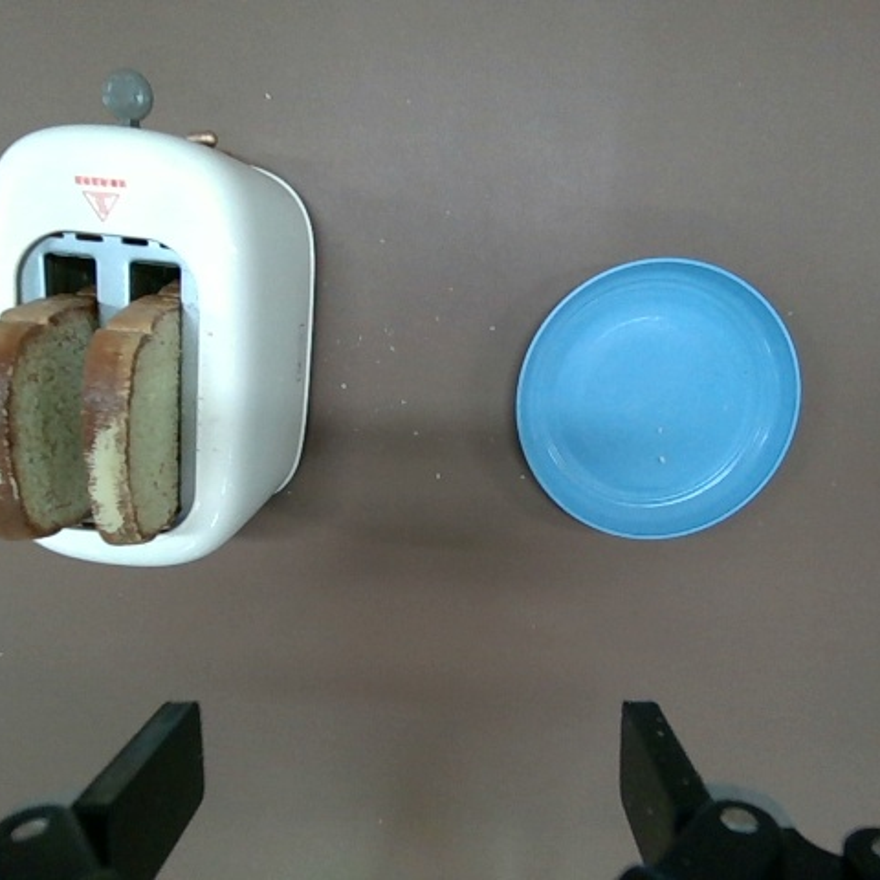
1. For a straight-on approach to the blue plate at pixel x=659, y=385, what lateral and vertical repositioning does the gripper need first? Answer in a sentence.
It needs 15.3 cm to the right and 7.6 cm up.
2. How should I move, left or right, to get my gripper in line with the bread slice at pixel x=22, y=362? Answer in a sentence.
For the bread slice at pixel x=22, y=362, it's left.
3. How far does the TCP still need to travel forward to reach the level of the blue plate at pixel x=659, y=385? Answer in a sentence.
That'd be 35.4 cm.
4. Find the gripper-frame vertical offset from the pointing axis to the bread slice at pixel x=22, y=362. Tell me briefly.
Looks like 8.6 cm up.
